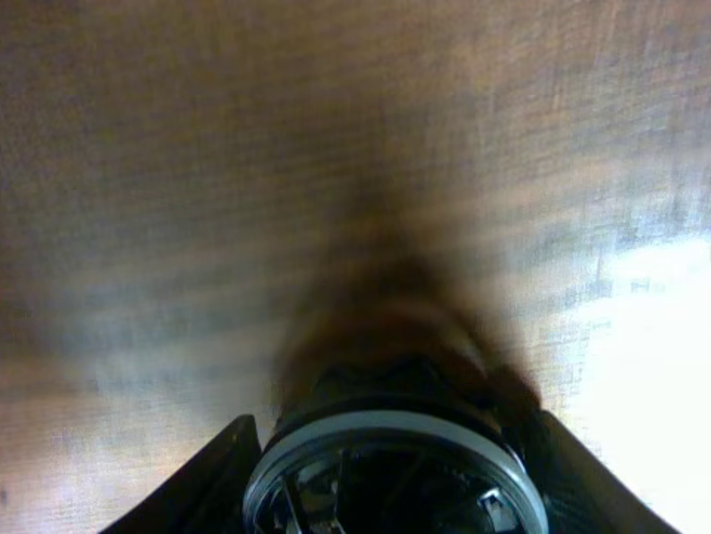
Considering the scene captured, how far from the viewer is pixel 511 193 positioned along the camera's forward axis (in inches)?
3.15

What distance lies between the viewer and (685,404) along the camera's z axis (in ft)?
0.296

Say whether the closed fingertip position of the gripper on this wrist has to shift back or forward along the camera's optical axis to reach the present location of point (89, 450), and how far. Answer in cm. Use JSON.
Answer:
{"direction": "forward", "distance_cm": 1.8}

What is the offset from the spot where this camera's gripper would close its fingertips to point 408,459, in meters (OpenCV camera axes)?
(0.004, -0.005, -0.022)

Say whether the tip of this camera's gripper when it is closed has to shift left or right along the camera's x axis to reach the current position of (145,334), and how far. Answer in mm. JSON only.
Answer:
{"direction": "left", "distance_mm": 46}

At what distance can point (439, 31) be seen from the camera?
0.073 metres

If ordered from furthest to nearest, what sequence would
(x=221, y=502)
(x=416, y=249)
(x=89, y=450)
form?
1. (x=89, y=450)
2. (x=416, y=249)
3. (x=221, y=502)

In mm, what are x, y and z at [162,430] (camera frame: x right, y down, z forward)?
(-43, 36, 108)

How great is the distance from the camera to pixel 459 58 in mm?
74

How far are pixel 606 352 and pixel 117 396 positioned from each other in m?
0.101

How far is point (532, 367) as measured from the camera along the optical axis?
91 millimetres

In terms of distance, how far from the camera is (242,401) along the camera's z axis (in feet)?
0.336

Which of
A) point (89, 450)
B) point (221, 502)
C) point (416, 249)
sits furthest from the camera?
point (89, 450)

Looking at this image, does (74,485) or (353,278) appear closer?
(353,278)

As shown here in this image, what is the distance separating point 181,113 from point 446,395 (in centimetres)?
6.7

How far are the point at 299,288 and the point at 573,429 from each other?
0.203 ft

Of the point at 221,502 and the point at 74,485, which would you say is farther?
the point at 74,485

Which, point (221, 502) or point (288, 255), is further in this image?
point (288, 255)

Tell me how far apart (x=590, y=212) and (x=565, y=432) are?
0.120ft

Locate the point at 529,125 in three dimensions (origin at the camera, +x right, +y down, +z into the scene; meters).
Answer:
(0.028, -0.023, 0.076)

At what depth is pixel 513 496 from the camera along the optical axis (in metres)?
0.062

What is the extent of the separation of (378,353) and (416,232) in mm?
26

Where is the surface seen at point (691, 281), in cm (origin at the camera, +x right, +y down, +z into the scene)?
(5.9, 0.2, 8.1)

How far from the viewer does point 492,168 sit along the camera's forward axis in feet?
0.259

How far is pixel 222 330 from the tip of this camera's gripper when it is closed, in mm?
37

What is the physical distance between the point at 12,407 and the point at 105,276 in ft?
0.144

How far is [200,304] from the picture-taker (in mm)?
95
